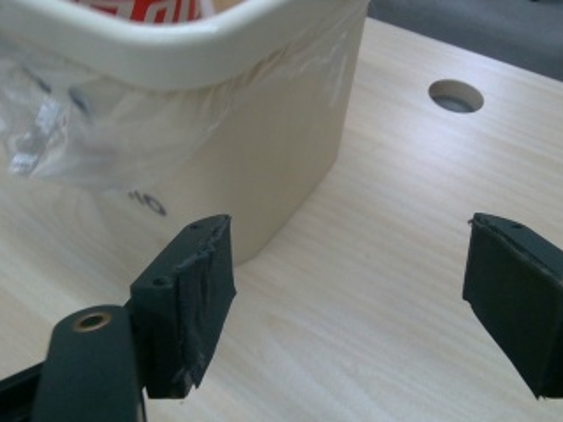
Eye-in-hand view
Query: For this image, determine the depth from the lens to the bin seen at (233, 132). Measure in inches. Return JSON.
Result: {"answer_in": 6}
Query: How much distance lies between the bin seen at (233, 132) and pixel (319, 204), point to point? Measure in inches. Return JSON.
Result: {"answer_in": 5}
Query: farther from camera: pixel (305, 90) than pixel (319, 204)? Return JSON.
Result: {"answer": false}
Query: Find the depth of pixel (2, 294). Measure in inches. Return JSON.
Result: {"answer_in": 9}
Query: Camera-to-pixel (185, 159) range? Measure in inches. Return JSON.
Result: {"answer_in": 6}
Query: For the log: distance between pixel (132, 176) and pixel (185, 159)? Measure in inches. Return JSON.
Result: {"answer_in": 1}
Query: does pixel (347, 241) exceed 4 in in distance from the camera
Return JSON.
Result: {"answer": true}
